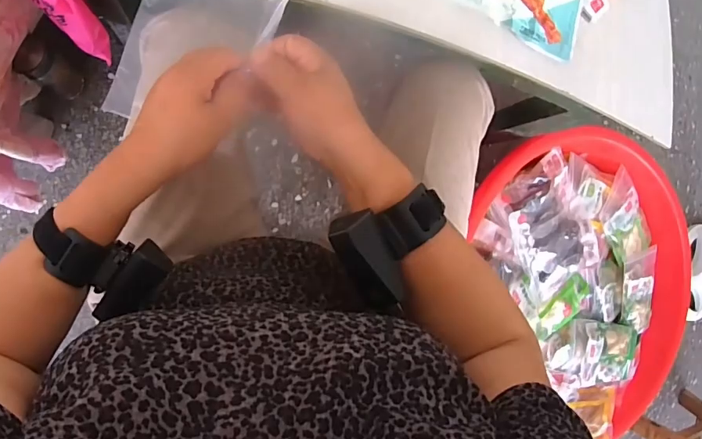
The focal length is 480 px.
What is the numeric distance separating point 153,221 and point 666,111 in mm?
610

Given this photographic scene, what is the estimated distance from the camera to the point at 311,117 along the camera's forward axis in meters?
0.329

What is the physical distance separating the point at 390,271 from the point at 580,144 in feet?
2.272

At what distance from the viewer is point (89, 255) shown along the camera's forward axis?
0.959 ft

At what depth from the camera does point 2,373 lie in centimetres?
23.3

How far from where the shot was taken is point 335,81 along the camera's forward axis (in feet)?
1.106

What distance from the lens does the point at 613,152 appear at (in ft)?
2.885

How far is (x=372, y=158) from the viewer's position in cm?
34.4

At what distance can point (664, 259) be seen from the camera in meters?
0.887

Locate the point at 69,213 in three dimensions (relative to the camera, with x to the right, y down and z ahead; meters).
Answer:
(-0.186, -0.004, 0.280)

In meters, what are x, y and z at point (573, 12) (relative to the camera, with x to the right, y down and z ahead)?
(0.252, -0.215, 0.445)

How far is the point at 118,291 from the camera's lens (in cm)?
31.3

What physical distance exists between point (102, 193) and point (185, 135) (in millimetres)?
68

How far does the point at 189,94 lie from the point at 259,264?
0.155m

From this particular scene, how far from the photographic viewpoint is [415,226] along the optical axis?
348 millimetres

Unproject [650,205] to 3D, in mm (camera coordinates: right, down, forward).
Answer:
(653, -24, 884)

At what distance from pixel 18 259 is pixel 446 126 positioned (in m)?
0.395

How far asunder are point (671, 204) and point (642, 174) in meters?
0.095
